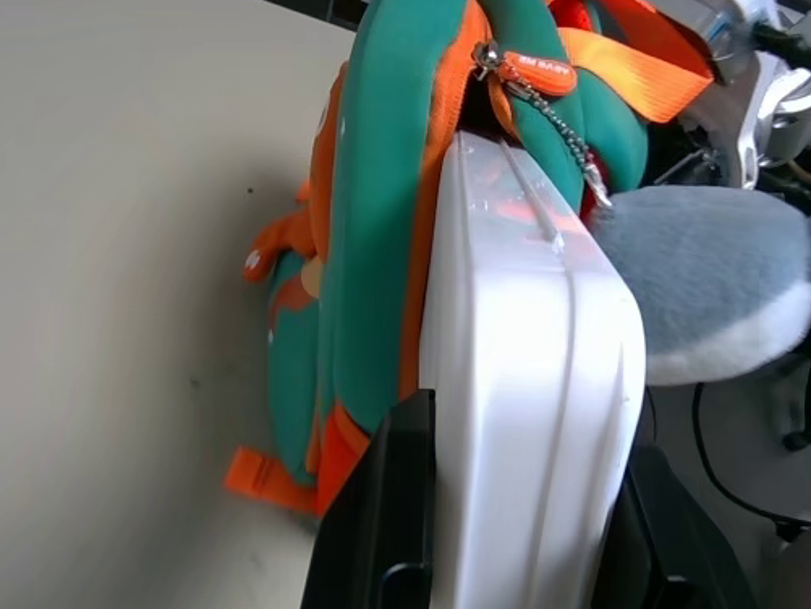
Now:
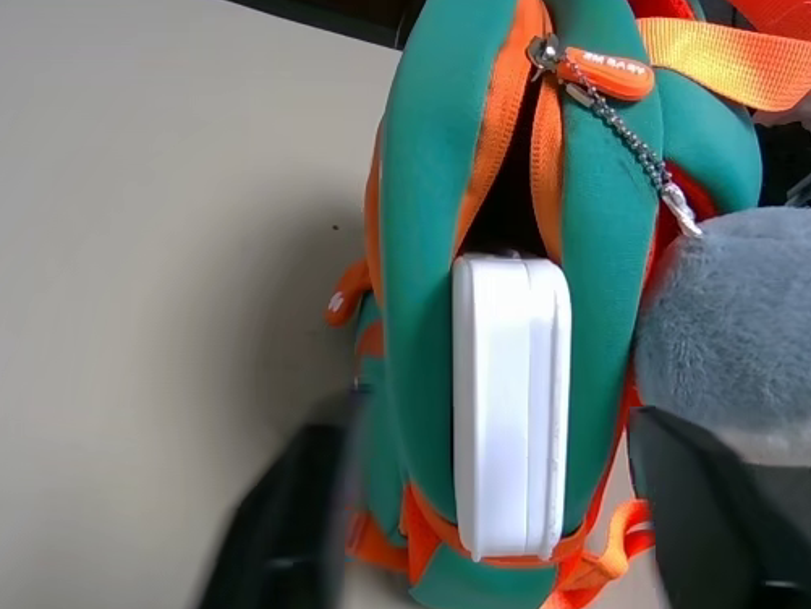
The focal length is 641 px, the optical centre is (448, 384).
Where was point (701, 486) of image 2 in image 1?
on the gripper
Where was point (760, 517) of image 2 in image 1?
on the gripper
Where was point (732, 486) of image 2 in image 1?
on the gripper
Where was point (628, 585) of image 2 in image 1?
hidden
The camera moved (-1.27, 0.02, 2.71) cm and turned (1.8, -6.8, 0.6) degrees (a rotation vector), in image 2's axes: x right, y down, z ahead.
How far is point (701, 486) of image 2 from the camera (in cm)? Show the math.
In image 1: it moves with the camera, so can't triangulate
Estimated depth: about 10.0 cm
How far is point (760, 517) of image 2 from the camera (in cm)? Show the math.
In image 1: it moves with the camera, so can't triangulate
Estimated depth: about 9.1 cm
